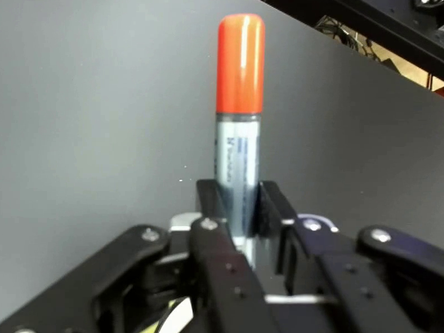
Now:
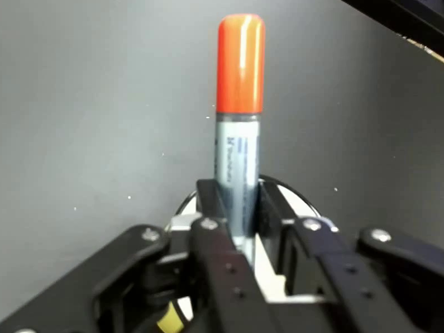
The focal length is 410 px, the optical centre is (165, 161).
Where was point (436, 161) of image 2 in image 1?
[401, 189]
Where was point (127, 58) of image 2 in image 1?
[96, 128]
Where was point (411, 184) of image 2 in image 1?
[377, 216]
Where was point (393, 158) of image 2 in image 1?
[360, 192]
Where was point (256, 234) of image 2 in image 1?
moved
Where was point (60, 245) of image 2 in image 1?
out of view
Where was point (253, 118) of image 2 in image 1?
moved
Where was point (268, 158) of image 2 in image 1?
hidden
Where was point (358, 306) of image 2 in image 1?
on the gripper
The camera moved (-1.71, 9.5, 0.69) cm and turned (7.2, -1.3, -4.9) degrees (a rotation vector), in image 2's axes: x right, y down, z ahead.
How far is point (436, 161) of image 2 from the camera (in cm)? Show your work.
Same point in image 1: (401, 189)
Lens distortion: small
Corrected for the turn = (401, 189) rotated by (-7.2, 1.3, 4.9) degrees = (413, 264)
Disparity in y = 264 - 161 = 103 px
Pixels from centre = 264 - 161 = 103 px
Depth = (focal length * move down - pixels from centre * move ahead) / disparity = (410 * 9.5 - 103 * 0.69) / 103 = (3895 - 71.07) / 103 = 3823.93 / 103 = 37.1 cm
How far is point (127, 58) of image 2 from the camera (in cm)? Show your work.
Same point in image 1: (96, 128)
Lens distortion: small
Corrected for the turn = (96, 128) rotated by (-7.2, 1.3, 4.9) degrees = (107, 174)
Disparity in y = 174 - 58 = 116 px
Pixels from centre = 174 - 161 = 13 px
Depth = (focal length * move down - pixels from centre * move ahead) / disparity = (410 * 9.5 - 13 * 0.69) / 116 = (3895 - 8.97) / 116 = 3886.03 / 116 = 33.5 cm
